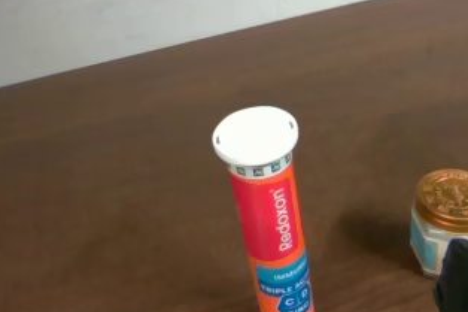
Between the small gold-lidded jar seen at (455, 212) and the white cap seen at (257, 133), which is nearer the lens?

white cap

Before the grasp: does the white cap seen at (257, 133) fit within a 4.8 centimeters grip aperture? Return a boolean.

True

